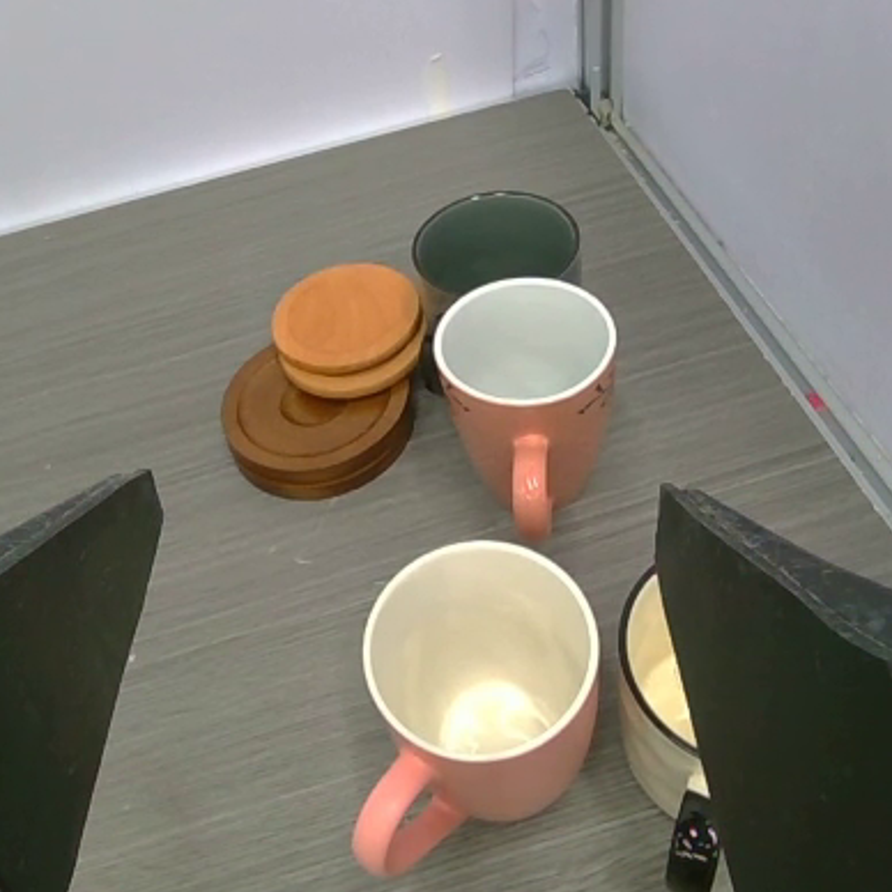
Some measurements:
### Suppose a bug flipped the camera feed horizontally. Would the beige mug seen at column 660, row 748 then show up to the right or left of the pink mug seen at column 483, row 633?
left

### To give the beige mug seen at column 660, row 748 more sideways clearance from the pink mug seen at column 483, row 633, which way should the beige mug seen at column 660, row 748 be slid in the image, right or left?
right

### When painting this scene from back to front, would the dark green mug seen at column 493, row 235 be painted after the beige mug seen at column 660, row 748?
no

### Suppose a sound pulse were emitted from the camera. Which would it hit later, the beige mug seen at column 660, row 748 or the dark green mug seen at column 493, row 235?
the dark green mug

